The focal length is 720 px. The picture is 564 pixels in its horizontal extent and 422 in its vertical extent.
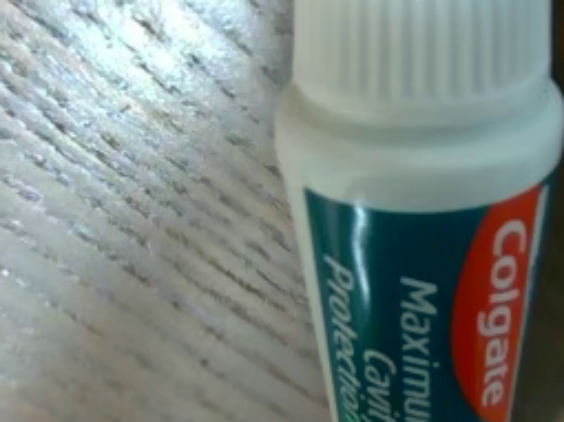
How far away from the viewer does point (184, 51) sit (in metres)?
0.075

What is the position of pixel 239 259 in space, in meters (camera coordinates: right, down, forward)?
(-0.005, 0.006, 0.089)

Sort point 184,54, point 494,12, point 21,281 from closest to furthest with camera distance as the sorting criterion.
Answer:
point 494,12 → point 184,54 → point 21,281

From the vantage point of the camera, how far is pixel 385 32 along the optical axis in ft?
0.174

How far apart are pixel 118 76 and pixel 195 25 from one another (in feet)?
0.034

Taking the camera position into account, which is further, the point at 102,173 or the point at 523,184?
the point at 102,173

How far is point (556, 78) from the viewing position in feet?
0.227

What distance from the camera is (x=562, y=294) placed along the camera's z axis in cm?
8.4

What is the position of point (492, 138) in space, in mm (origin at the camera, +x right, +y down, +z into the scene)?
(16, -6, 53)

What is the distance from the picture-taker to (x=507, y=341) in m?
0.061

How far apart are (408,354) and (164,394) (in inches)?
2.15

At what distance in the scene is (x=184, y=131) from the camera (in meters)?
0.080

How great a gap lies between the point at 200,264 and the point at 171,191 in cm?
1.1

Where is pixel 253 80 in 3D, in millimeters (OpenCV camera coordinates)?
(-3, -13, 76)

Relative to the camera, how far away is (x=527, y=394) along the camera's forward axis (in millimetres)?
95

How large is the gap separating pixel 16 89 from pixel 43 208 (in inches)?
0.60

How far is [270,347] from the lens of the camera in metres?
0.097

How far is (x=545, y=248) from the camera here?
0.081 metres

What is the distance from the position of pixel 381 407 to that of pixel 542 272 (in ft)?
0.103

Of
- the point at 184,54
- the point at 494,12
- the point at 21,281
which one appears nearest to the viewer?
the point at 494,12

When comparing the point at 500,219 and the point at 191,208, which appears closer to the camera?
the point at 500,219
